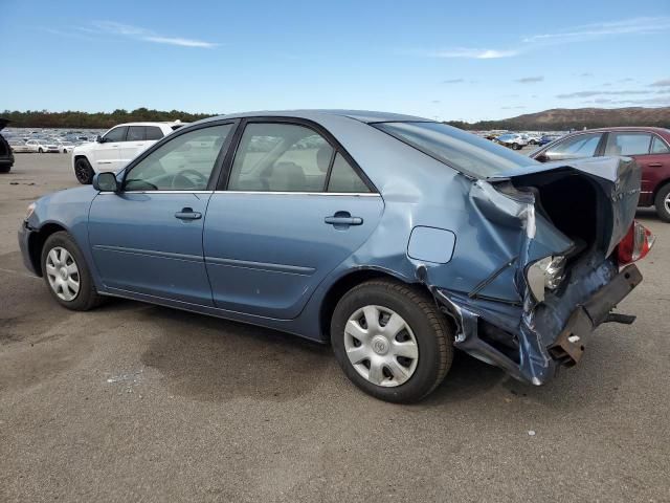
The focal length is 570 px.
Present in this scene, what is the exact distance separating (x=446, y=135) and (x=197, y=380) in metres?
2.20

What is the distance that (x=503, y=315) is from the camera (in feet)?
8.93

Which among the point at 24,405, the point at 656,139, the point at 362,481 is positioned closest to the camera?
the point at 362,481

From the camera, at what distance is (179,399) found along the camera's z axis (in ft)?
10.5

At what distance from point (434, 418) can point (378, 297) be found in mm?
695

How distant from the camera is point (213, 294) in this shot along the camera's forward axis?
376 cm

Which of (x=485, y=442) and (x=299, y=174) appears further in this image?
(x=299, y=174)

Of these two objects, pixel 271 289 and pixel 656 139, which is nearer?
pixel 271 289

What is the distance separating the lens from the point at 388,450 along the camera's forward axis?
2695 millimetres

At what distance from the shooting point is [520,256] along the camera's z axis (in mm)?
2674

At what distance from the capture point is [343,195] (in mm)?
3162

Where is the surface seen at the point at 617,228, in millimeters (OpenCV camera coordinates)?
(1569, -125, 3184)

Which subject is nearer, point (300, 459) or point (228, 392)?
point (300, 459)

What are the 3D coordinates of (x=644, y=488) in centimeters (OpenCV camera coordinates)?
(128, 98, 238)

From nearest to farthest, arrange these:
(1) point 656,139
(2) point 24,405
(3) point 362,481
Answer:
(3) point 362,481
(2) point 24,405
(1) point 656,139

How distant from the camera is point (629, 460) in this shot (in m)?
2.57

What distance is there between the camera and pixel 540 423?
2912mm

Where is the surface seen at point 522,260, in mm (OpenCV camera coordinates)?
(875, 41, 2664)

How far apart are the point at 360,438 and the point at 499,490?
27.7 inches

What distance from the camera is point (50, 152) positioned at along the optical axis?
155 ft

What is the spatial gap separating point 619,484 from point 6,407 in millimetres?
3089

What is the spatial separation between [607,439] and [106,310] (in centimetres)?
380

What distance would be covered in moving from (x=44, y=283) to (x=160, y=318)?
1853mm
